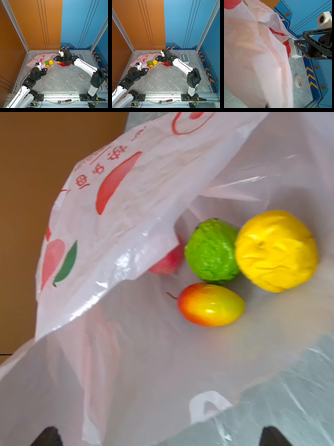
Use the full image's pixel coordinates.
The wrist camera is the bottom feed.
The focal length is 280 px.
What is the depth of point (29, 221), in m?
0.558
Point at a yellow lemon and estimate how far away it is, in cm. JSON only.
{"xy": [276, 250], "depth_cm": 25.5}
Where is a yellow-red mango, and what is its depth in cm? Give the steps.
Pixel: (210, 304)
Edges: (177, 299), (244, 311)
Apparent span = √((244 − 177)² + (311 − 299)²) = 68 px
Real span ≈ 7.6 cm
Depth = focal length × real span ÷ apparent span = 280 × 7.6 ÷ 68 = 31.3 cm
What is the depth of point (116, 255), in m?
0.182
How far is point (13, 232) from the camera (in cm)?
54.4
